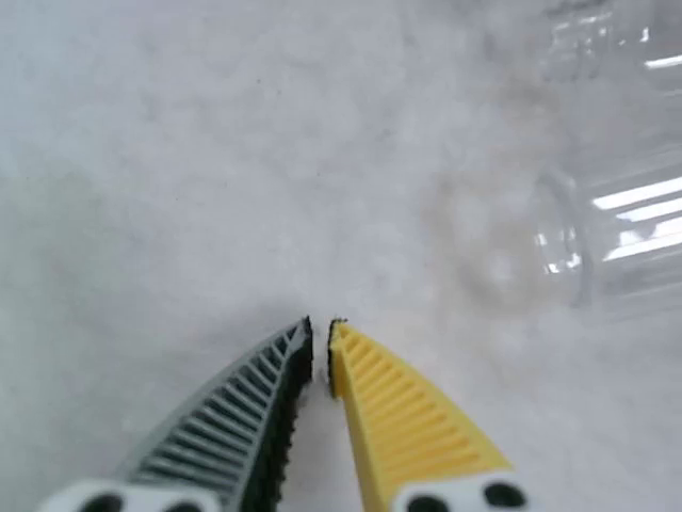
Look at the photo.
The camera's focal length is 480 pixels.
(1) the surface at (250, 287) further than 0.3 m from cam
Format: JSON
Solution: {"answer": false}
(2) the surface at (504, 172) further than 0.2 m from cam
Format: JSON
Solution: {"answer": false}
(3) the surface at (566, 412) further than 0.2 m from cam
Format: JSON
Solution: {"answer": false}
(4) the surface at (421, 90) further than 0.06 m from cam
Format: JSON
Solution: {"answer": true}
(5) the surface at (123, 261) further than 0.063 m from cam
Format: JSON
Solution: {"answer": true}
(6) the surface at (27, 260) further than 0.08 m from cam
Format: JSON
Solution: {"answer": true}
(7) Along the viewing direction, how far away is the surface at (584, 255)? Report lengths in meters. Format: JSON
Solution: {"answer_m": 0.129}
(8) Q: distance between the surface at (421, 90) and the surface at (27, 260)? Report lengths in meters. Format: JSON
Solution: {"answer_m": 0.137}
